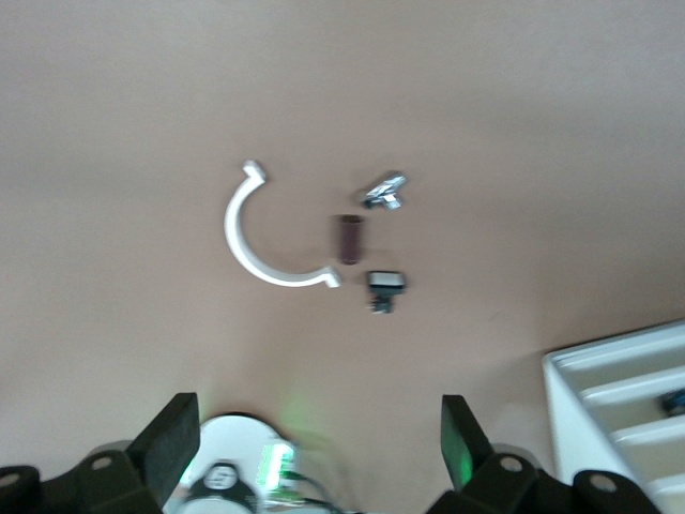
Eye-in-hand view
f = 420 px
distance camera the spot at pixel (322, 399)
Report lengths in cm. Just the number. 69.9
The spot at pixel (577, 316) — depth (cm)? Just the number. 62.1
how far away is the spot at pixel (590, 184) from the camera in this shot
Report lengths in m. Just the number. 0.527
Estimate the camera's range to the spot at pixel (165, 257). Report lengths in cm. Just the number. 57.9
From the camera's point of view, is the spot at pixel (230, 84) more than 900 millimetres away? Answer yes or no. no
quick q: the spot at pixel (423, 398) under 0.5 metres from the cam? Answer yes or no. no
